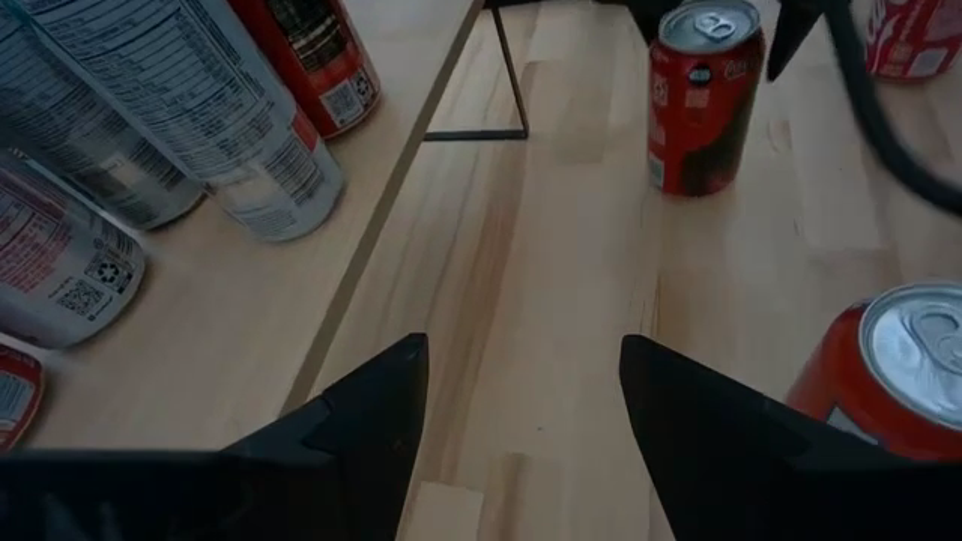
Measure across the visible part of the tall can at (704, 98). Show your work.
True size ≈ 6.1 cm
Opposite edges: (650, 97), (754, 99)
Size in the image = √((754 − 650)² + (99 − 97)²) = 104 px
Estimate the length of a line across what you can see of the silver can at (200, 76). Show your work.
True size ≈ 5.3 cm
Opposite edges: (147, 135), (244, 30)
Size in the image = √((244 − 147)² + (135 − 30)²) = 143 px
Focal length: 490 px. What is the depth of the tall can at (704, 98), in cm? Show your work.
Distance from the camera = focal length × true size / size in the image = 490 × 6.1 / 104 = 28.7 cm
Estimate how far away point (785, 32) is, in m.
0.244
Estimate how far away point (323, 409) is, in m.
0.069
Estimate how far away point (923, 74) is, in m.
0.355
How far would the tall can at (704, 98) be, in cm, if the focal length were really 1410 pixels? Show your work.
Distance from the camera = focal length × true size / size in the image = 1410 × 6.1 / 104 = 82.7 cm
